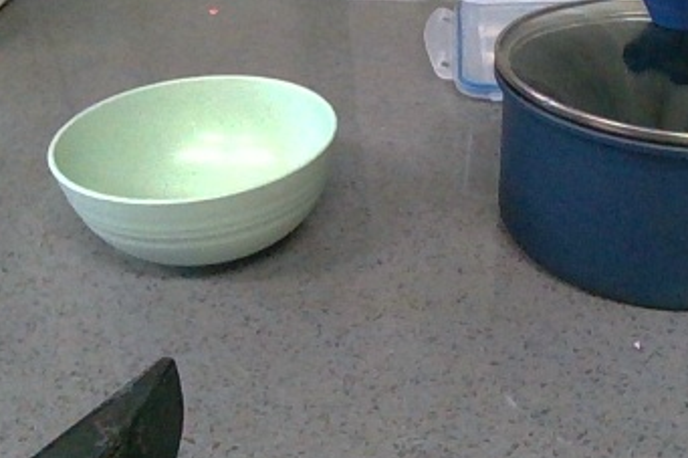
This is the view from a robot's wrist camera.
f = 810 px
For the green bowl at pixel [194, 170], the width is 4.7 inches.
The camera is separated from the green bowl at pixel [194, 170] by 16.8 inches.
